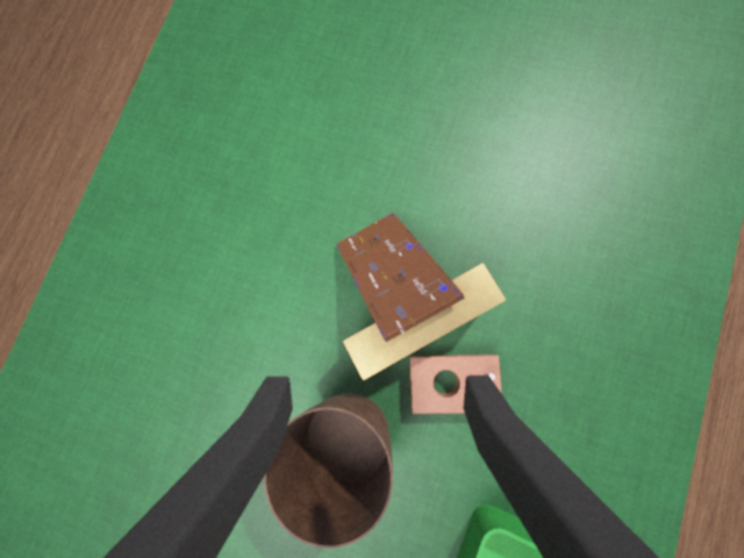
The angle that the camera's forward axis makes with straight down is 10 deg.
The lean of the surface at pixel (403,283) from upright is 52 deg.
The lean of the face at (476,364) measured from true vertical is 90 deg.
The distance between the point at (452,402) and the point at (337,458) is 12 centimetres.
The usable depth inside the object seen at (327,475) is 10 centimetres.
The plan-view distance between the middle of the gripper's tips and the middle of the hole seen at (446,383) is 6 centimetres.
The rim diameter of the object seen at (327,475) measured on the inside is 9 centimetres.
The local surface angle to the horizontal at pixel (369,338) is 0 deg.
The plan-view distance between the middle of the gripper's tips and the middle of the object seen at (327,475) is 9 centimetres.
